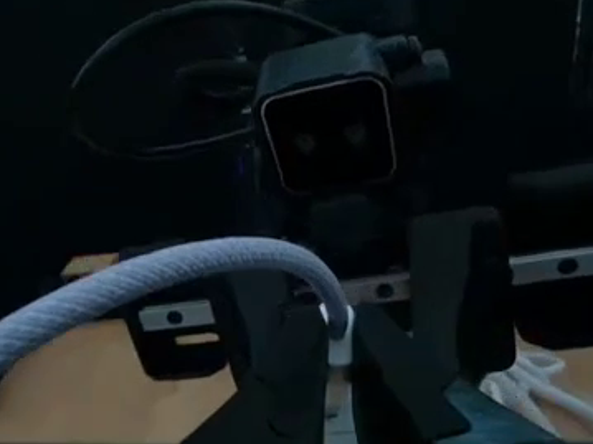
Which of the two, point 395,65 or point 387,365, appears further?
point 395,65

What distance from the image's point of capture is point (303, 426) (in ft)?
0.196

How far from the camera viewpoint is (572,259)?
17.6 cm

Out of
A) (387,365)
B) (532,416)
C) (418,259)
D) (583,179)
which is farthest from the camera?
(532,416)

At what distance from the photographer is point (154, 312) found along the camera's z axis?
0.194 meters

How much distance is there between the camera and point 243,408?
0.064m

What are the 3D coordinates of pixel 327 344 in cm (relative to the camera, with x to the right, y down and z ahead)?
(0.5, 2.0, 8.8)

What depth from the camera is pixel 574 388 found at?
0.347 meters

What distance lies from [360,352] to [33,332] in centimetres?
4.8

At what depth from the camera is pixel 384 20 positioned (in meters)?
0.178

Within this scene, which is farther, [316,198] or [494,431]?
[316,198]

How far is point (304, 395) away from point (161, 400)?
0.328 metres

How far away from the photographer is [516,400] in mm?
309

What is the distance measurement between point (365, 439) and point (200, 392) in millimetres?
311

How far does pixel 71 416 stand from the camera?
0.354 m

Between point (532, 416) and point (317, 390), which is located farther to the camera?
point (532, 416)

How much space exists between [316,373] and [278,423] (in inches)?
0.58

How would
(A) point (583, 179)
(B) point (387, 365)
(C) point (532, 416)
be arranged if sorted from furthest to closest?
1. (C) point (532, 416)
2. (A) point (583, 179)
3. (B) point (387, 365)

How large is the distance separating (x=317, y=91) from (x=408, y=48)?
0.038 m

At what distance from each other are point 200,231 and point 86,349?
0.792ft

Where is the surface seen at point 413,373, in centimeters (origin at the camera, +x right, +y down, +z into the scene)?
(1.6, 2.1, 7.4)

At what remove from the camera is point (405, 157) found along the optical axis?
0.582 ft

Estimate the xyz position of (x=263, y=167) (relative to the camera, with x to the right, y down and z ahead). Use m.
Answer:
(-0.011, -0.017, 0.174)
